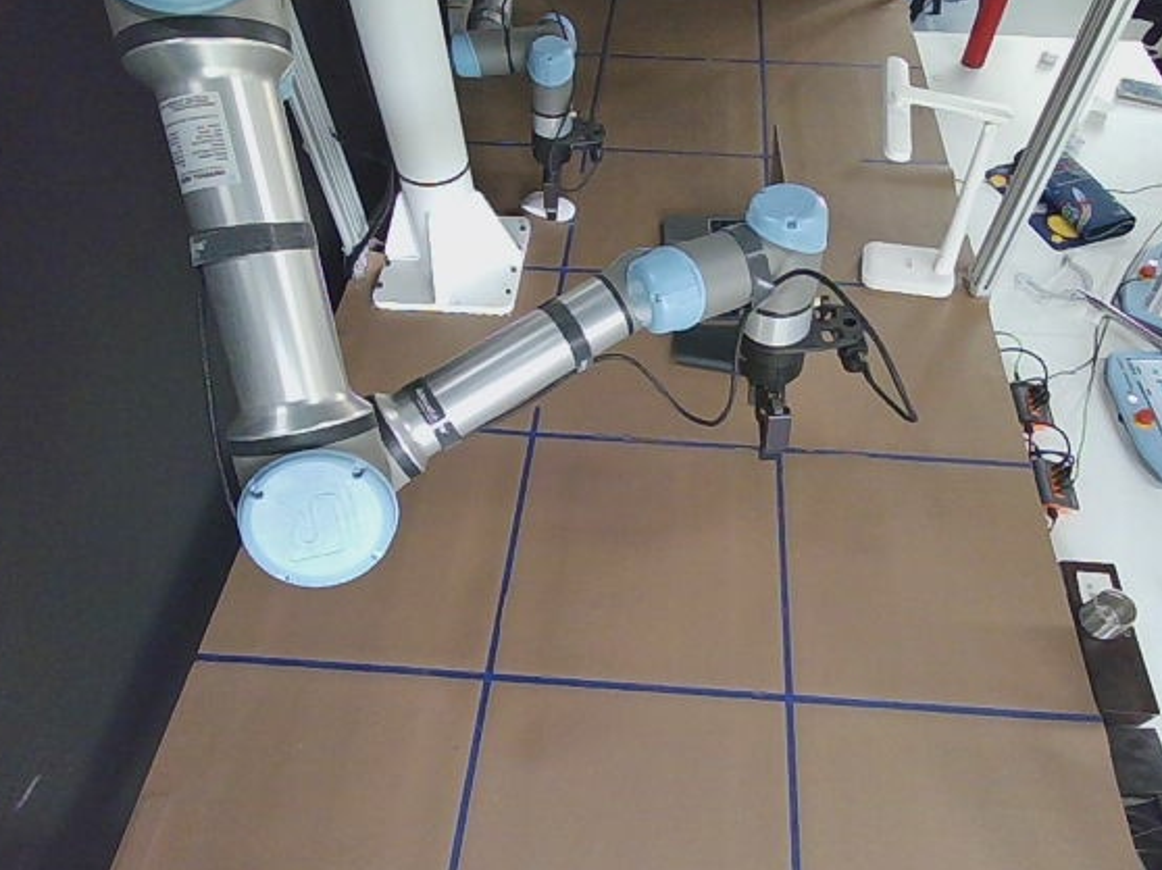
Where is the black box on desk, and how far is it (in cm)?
(1106, 615), 108.2 cm
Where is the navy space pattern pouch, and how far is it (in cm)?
(1071, 207), 172.3 cm
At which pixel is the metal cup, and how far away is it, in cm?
(1108, 612), 108.7 cm
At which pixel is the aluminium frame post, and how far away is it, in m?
(1113, 11), 1.016 m
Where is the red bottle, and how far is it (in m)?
(992, 9), 2.002 m
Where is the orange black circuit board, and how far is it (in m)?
(1031, 398), 1.380 m
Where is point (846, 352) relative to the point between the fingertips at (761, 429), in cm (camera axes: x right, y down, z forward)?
6.9, -7.7, -13.7
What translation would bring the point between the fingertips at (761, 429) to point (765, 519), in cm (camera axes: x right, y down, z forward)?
3.9, 12.7, 19.7
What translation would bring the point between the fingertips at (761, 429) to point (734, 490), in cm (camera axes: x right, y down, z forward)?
-0.4, 8.4, 22.8
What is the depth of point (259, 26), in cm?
54.1
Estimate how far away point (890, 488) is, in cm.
119.8
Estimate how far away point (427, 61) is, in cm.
111.8
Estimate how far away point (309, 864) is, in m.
0.899
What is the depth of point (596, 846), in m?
0.910
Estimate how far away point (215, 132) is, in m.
0.547
